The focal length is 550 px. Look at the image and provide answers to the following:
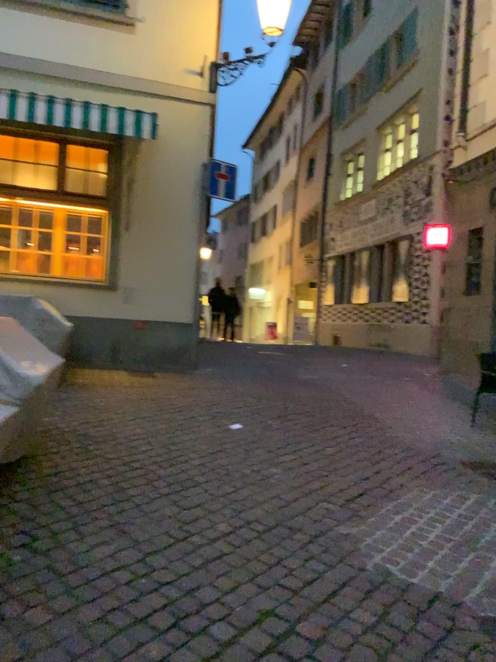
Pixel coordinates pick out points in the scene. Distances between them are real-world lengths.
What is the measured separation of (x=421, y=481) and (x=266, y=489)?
1262mm

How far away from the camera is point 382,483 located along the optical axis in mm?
3914

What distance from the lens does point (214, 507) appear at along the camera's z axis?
320 cm

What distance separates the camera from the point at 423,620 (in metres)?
2.29

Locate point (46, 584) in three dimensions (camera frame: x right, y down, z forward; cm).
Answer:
(-82, 106, 225)

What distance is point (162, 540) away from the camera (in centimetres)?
273

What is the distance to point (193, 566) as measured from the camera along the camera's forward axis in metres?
2.53

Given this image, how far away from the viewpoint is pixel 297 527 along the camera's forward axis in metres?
3.06

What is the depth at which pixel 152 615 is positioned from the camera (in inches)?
83.9

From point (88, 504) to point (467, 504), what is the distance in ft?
8.04

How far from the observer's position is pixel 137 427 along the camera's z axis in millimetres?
4613

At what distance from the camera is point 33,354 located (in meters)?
3.45

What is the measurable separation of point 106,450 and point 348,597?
84.4 inches

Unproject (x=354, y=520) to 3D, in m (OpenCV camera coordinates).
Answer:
(0.63, 1.15, 3.23)

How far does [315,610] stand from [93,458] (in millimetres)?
2011

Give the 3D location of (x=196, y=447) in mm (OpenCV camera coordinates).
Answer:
(-392, 956, 4266)
